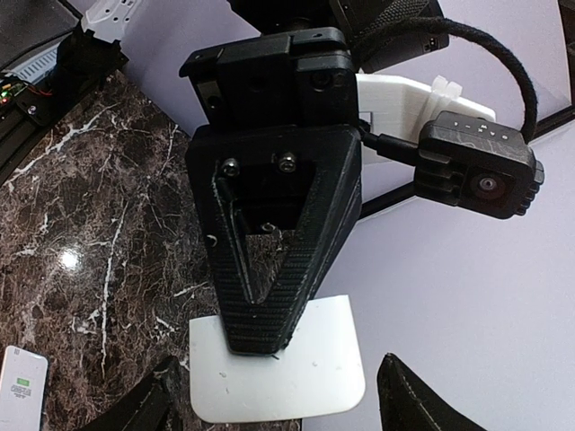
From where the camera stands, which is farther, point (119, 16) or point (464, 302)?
point (464, 302)

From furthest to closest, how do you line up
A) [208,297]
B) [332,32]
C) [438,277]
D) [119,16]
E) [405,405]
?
[438,277], [208,297], [119,16], [332,32], [405,405]

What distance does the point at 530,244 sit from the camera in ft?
1.745

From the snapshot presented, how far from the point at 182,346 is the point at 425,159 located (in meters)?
0.463

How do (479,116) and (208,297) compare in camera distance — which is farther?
(208,297)

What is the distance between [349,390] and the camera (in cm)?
7.6

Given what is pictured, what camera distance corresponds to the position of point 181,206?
0.576 m

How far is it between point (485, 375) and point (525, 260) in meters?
0.264

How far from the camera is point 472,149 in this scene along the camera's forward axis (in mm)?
95

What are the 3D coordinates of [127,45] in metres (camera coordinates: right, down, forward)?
(-0.339, -0.382, 0.558)

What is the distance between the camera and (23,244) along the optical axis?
0.299 metres

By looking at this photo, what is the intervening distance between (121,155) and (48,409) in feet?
1.375

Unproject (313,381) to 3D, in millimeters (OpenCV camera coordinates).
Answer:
(10, 47, 79)

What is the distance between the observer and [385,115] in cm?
12.2

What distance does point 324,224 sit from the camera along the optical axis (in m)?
0.093

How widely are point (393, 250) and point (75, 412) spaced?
76.7 centimetres

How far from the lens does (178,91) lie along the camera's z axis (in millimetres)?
638

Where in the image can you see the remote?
(20,386)

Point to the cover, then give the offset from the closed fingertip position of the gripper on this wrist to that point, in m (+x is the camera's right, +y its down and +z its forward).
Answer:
[315, 377], offset (0.010, -0.006, -0.014)
